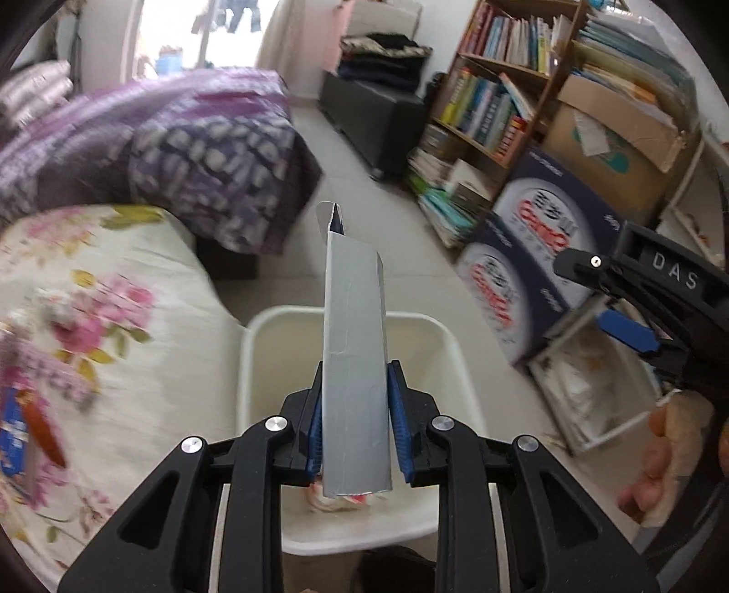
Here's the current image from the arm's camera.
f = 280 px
### Which is at a greater distance from the camera, pixel (x=377, y=426) or pixel (x=358, y=543)?
Pixel (x=358, y=543)

### Guess how far pixel (x=149, y=455) is from the lens. Round it.
15cm

### Which lies at a shorter distance from the camera: pixel (x=333, y=360) or pixel (x=163, y=455)?
Pixel (x=333, y=360)

### depth check: pixel (x=531, y=418) vs pixel (x=223, y=379), which is farther
Pixel (x=531, y=418)

### What's the spatial distance between pixel (x=377, y=426) and pixel (x=223, y=379)? Round it.
17cm

